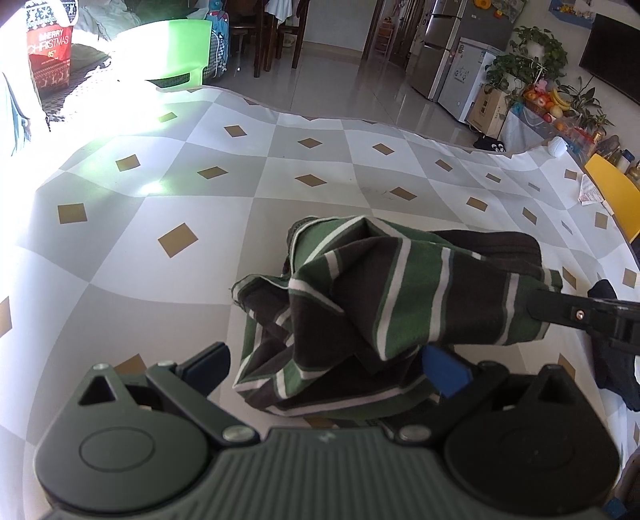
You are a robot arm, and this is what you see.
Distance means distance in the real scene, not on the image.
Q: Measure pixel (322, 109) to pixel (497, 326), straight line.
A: About 69.5 inches.
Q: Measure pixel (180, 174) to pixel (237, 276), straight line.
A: About 10.5 inches.
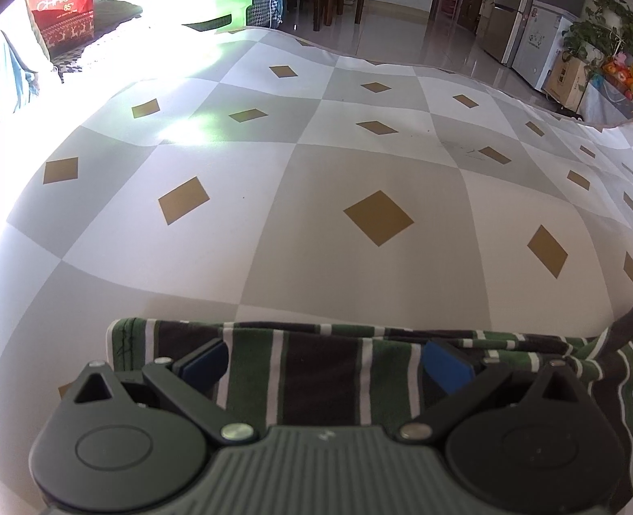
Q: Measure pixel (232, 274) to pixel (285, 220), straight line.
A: About 2.3 inches.
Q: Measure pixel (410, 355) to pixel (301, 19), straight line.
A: About 101.5 inches.
